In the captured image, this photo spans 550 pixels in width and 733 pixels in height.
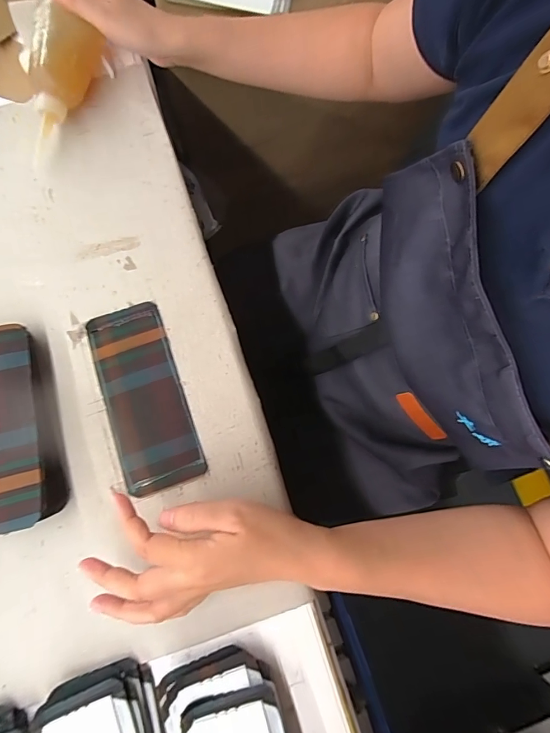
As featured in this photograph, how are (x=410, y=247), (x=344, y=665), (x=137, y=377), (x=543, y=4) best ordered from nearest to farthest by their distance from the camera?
(x=543, y=4) < (x=410, y=247) < (x=137, y=377) < (x=344, y=665)

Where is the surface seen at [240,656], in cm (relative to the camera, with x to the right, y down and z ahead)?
(-2.9, 21.8, 33.3)

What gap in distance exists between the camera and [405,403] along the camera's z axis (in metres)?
0.45

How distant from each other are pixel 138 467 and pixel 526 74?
0.38 meters

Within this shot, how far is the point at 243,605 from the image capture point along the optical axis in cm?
35.6

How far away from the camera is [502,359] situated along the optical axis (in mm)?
272

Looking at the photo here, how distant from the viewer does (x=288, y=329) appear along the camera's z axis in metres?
0.53

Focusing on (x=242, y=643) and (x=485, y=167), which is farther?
(x=242, y=643)

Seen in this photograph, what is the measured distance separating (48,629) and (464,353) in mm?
393

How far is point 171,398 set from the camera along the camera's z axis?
0.36 meters

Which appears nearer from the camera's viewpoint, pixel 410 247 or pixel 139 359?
pixel 410 247

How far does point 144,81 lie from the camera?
38.4cm

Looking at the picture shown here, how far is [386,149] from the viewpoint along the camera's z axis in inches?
29.69

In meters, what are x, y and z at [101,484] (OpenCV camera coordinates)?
(-0.155, 0.101, 0.350)

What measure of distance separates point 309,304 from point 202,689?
392mm

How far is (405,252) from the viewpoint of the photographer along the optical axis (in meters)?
0.33

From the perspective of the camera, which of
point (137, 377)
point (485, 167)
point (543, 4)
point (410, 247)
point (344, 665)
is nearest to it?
point (543, 4)

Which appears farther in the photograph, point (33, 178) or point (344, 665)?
point (344, 665)

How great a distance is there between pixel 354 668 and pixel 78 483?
2.651 ft

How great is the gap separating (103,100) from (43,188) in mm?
117

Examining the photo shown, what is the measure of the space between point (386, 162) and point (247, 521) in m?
0.77

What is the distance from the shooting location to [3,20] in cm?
36.3

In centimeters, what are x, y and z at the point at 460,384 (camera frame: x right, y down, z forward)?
(13.6, 1.0, 31.9)
